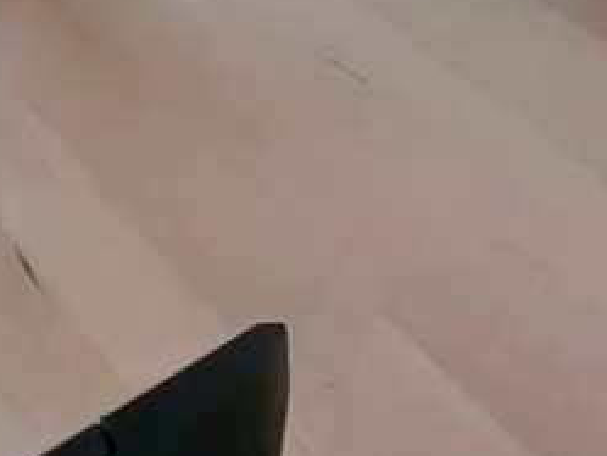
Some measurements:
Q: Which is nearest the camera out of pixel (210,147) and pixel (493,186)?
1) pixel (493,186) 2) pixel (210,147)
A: 1)
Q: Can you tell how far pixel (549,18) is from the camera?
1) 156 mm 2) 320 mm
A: 2)
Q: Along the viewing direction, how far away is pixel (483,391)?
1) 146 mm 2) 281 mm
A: 2)
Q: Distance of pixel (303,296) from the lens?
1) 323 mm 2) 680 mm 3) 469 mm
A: 1)
